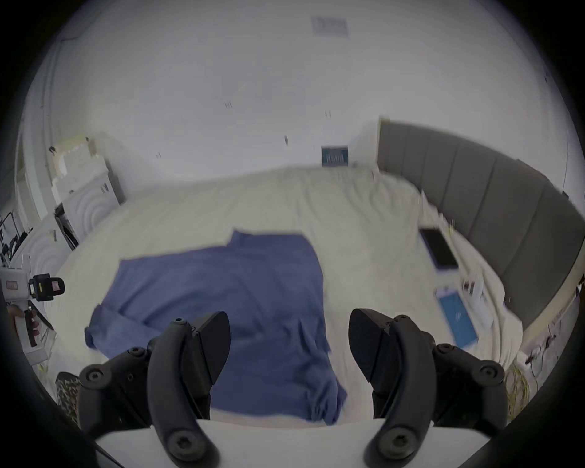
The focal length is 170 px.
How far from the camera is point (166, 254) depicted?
17.97 inches

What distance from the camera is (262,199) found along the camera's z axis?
688mm

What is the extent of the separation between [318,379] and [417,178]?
0.76 meters

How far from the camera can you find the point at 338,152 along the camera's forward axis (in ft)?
3.44

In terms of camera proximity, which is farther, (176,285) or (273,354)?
(176,285)

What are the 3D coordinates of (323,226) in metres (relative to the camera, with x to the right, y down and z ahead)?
(0.092, -0.023, 0.507)

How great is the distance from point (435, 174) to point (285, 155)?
2.862 ft

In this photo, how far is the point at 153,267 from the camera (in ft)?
1.35

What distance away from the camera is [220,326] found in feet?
0.24

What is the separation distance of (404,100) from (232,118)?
1.16 metres

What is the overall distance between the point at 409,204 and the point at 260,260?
0.56 m

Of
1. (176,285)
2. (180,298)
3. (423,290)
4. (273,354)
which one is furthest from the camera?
(176,285)

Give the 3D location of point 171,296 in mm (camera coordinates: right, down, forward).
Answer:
(-289, 151, 335)

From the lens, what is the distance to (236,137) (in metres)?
0.98

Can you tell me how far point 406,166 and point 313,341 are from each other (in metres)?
0.80

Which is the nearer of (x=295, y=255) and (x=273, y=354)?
(x=273, y=354)

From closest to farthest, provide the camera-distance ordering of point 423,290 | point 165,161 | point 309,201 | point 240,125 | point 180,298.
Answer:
1. point 423,290
2. point 180,298
3. point 309,201
4. point 240,125
5. point 165,161

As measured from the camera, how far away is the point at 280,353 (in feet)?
0.80

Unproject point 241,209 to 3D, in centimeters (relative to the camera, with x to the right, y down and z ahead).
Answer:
(-19.0, -9.2, 63.3)

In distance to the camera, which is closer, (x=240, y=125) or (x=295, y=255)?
(x=295, y=255)

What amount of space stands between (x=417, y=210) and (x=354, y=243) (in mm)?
306

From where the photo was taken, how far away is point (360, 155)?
105.3 cm

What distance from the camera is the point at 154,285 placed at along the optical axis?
14.18 inches
